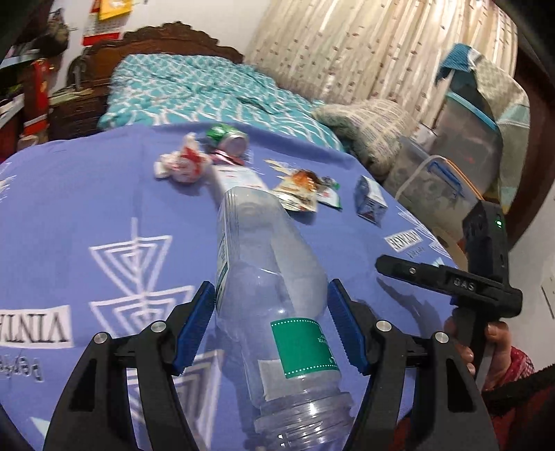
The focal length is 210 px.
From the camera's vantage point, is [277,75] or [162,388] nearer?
[162,388]

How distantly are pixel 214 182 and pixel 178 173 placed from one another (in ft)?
0.170

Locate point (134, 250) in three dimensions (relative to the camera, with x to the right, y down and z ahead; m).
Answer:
(-0.133, 0.016, 0.174)

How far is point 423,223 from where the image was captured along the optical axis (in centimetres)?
69.2

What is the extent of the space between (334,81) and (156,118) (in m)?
1.525

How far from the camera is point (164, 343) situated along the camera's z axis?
0.065 m

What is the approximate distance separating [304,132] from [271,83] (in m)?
1.362

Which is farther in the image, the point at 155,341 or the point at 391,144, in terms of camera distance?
the point at 391,144

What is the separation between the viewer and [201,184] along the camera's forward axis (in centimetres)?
29.3

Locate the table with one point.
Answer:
(87, 194)

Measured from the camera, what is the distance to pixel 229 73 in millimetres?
1500

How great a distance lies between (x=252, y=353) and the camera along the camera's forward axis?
8.9cm

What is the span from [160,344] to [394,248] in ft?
1.272

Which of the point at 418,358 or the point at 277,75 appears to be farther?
the point at 277,75

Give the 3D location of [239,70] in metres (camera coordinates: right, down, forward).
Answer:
(-0.339, -1.660, 1.680)

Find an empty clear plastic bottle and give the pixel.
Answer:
(267,278)

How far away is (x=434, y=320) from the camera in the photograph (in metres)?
0.239

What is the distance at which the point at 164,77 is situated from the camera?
3.465ft

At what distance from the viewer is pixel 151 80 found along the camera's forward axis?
768 millimetres
